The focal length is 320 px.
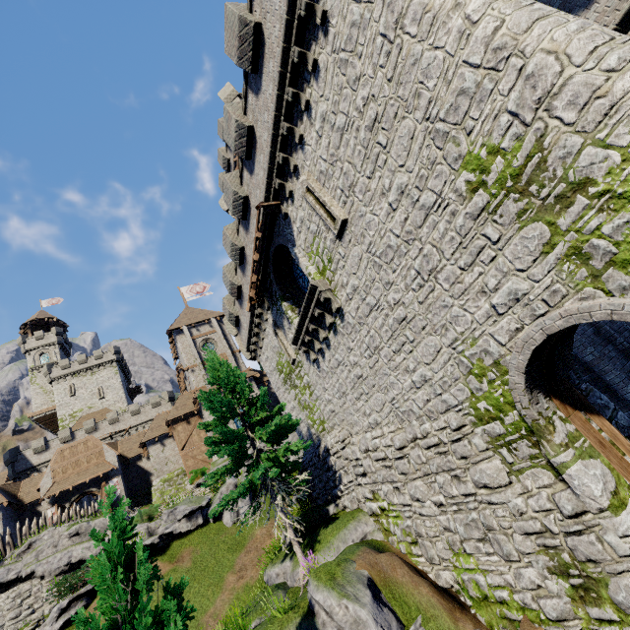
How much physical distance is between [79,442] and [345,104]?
131ft

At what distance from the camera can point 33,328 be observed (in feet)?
213

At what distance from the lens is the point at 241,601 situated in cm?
1444

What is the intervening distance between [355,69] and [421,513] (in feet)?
40.1

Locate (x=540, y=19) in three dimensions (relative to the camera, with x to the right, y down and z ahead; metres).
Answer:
(3.45, -4.52, 4.81)

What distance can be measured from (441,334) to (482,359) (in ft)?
3.66

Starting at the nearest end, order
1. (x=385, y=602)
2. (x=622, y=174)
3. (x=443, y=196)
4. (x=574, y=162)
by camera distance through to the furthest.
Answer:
(x=622, y=174) < (x=574, y=162) < (x=443, y=196) < (x=385, y=602)

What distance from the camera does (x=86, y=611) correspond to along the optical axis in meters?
16.0

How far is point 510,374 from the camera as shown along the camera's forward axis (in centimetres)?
643

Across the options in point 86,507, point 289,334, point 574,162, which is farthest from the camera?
point 86,507

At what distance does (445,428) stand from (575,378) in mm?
3174

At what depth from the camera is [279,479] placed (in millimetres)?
13508

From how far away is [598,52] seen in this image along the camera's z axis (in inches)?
171

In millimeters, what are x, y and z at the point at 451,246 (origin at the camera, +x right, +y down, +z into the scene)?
(2979, -1495, 6883)

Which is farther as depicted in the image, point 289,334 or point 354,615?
point 289,334

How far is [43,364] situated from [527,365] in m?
74.9

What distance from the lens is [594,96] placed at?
4375 millimetres

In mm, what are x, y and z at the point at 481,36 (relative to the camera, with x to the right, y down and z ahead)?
(2814, -4690, 5312)

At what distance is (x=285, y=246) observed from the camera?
14.6m

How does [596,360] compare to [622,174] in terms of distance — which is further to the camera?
[596,360]

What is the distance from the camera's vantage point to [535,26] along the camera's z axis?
15.8ft

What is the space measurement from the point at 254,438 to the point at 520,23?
14.7 m

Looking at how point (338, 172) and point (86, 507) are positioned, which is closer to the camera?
point (338, 172)
